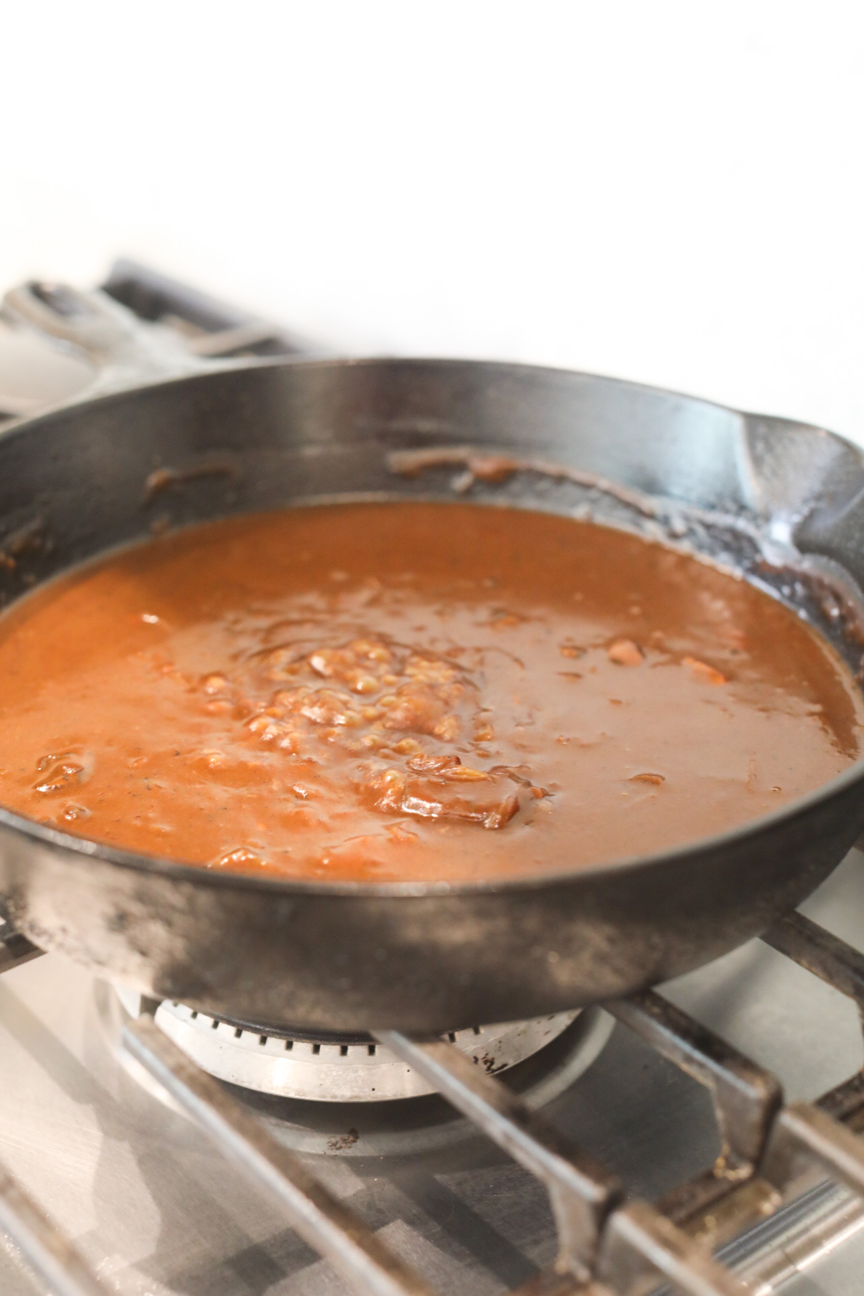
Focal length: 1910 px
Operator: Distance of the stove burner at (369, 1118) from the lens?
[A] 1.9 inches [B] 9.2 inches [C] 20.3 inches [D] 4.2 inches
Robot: [C] 20.3 inches
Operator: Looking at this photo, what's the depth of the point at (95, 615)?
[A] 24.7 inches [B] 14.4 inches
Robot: [A] 24.7 inches
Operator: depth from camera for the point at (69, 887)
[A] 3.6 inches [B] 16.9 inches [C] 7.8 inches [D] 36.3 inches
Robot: [B] 16.9 inches
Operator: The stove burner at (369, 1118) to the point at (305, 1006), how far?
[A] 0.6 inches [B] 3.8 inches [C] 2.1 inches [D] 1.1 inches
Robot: [B] 3.8 inches
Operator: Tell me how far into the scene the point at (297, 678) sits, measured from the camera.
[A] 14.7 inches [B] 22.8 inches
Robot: [B] 22.8 inches
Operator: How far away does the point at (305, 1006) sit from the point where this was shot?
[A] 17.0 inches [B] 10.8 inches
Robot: [A] 17.0 inches
